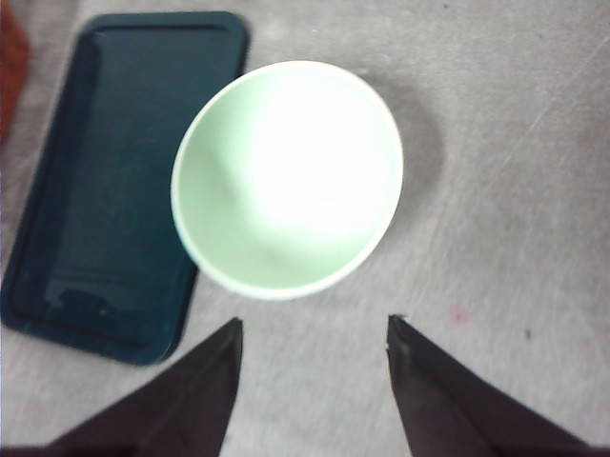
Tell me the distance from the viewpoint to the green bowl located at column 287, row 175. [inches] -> 12.0 inches
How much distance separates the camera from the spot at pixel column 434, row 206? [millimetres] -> 271 millimetres
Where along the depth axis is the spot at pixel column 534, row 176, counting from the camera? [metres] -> 0.259 metres
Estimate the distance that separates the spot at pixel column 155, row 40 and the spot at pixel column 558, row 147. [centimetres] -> 30.9 centimetres
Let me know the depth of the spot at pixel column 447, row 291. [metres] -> 0.260 metres
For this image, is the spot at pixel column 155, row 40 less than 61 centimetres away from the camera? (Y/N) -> Y
